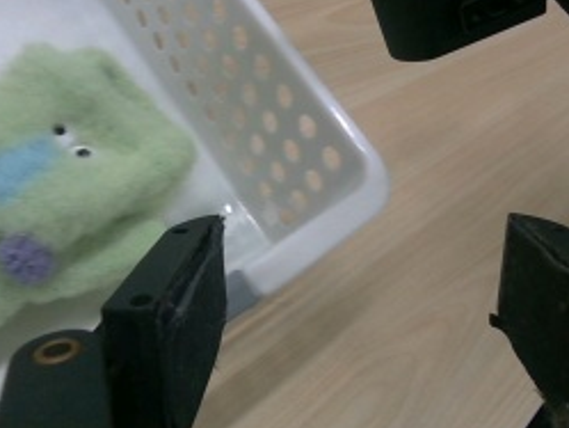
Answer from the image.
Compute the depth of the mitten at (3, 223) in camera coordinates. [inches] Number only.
6.2
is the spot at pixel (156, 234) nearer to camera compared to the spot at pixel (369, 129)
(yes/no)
Yes
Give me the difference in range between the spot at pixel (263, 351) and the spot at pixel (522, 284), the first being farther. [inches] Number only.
4.8
